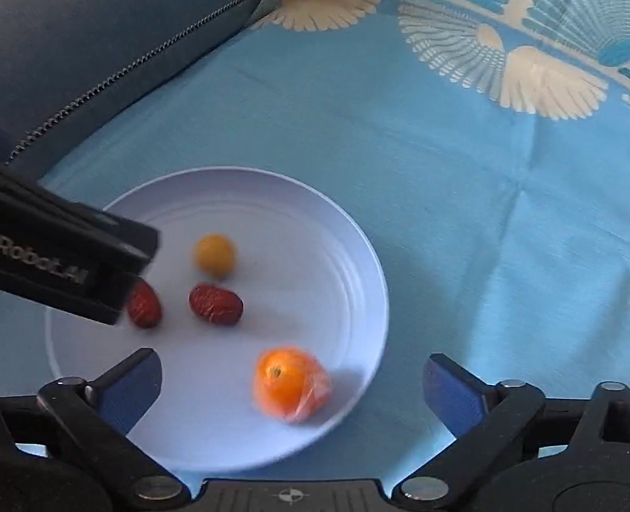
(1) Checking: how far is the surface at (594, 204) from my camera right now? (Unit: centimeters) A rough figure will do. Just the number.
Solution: 34
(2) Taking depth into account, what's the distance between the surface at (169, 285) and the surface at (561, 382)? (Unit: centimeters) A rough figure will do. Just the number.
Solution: 25
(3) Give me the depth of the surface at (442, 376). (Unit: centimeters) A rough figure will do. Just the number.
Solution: 12
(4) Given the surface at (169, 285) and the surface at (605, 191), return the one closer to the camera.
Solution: surface at (169, 285)
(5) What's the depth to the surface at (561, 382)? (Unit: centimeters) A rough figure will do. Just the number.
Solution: 25
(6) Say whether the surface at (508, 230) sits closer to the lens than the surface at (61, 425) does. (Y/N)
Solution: N.
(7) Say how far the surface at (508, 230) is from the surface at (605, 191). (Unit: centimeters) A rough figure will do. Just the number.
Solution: 13
